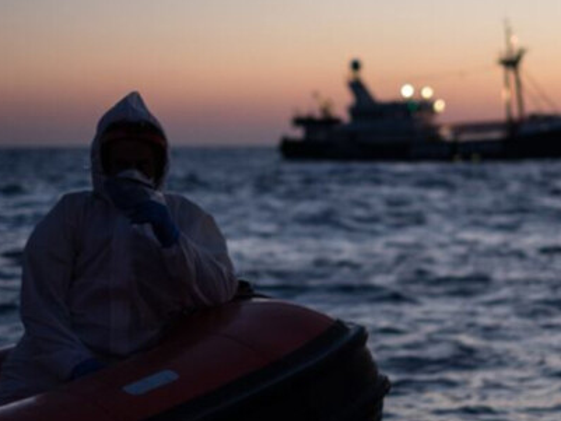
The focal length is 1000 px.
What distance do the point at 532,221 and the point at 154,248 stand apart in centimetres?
2105

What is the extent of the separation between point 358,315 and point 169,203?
698 centimetres

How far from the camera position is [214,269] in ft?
11.9

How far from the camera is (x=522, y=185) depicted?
42.6 metres

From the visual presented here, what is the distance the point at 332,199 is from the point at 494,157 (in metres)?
42.9

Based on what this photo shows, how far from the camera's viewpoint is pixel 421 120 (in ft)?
247

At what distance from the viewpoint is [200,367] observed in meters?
3.19

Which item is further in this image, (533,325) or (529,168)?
(529,168)

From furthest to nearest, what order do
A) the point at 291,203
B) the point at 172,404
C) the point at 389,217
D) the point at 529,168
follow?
the point at 529,168, the point at 291,203, the point at 389,217, the point at 172,404

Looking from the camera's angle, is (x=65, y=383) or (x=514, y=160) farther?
(x=514, y=160)

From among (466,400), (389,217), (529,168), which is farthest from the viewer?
(529,168)

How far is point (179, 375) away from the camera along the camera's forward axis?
3140 millimetres

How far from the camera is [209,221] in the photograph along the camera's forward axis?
12.0 ft

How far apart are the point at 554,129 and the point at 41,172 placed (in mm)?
34686

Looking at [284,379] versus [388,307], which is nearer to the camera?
[284,379]

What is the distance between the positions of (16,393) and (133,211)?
726mm

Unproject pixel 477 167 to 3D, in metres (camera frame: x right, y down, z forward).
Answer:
(13.77, -3.04, 69.34)

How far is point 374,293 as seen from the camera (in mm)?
11920

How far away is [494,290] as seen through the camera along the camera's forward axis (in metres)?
12.0

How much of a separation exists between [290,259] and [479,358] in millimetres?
8203

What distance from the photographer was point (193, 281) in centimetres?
352

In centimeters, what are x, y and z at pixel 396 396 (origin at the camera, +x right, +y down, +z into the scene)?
(79, 127, 679)

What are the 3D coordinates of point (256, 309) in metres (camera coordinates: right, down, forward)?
(-0.09, 0.36, 3.62)
